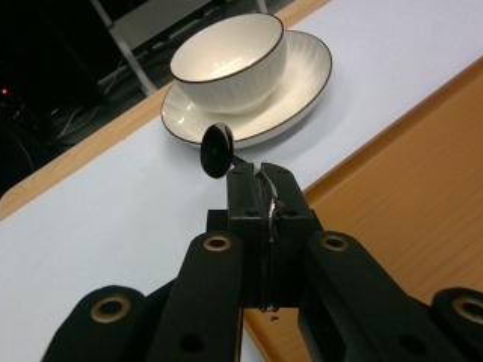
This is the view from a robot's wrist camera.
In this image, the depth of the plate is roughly 333 millimeters.
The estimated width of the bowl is 97 millimeters.
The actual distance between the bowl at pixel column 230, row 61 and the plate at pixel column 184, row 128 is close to 92 millimeters.
